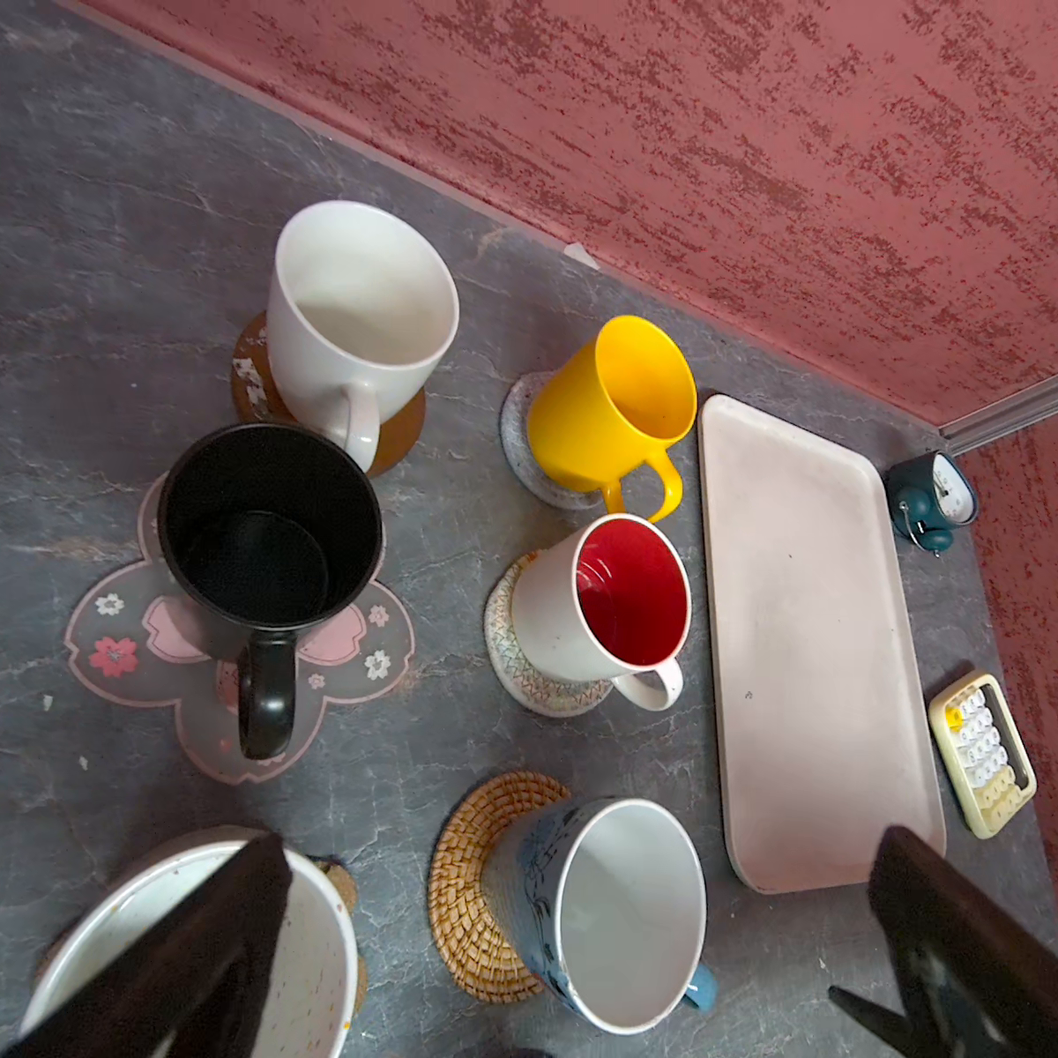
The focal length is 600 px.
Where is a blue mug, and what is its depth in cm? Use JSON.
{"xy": [589, 875], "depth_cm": 33.6}
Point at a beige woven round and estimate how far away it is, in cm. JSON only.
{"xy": [483, 964], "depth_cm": 31.7}
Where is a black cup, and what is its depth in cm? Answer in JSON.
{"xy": [271, 538], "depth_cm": 31.9}
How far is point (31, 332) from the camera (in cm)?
29.5
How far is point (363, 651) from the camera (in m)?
0.332
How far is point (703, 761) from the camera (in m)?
0.439
